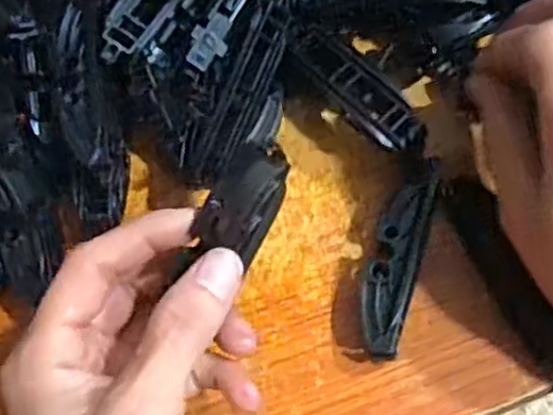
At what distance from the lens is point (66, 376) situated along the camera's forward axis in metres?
0.219

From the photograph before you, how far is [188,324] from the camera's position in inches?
8.53

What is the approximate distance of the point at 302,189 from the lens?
302mm

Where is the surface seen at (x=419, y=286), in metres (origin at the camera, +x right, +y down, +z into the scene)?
(0.058, 0.032, 0.285)

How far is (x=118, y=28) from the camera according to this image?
292 mm

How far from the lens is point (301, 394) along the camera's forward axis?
274 millimetres

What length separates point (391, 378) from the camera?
272mm

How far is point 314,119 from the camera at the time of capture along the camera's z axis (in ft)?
1.024

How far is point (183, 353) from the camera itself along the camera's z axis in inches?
8.39

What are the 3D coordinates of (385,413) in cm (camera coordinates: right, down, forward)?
(4.2, 7.8, 26.9)

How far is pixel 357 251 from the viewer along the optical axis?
0.290 metres

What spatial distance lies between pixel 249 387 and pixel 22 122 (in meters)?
0.142

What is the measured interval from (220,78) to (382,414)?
0.142 m

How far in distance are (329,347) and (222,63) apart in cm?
11.7

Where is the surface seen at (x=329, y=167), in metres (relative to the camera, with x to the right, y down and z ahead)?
(0.023, -0.017, 0.303)
